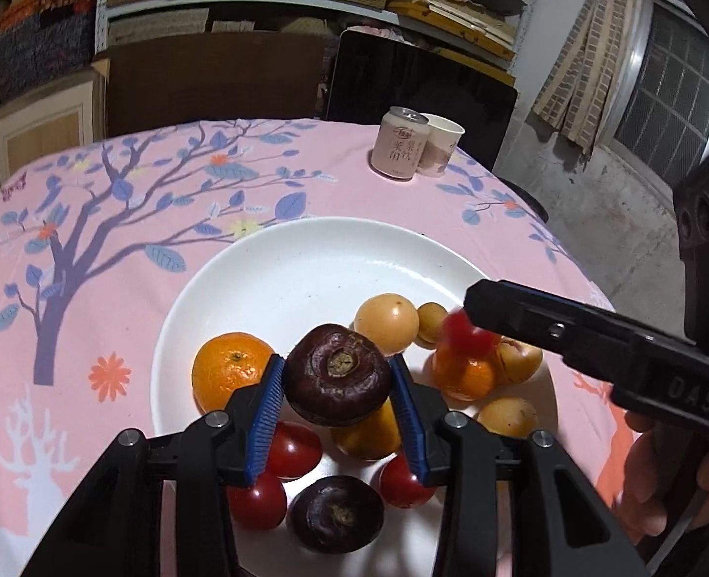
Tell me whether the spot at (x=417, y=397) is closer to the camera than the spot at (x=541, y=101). yes
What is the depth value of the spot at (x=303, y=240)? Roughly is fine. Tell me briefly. Close to 22 cm.
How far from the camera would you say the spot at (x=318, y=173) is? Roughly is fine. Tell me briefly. Around 35 cm.
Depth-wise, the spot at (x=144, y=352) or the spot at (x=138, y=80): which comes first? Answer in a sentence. That would be the spot at (x=144, y=352).
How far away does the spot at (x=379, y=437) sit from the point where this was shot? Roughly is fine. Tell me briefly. 13 cm from the camera.
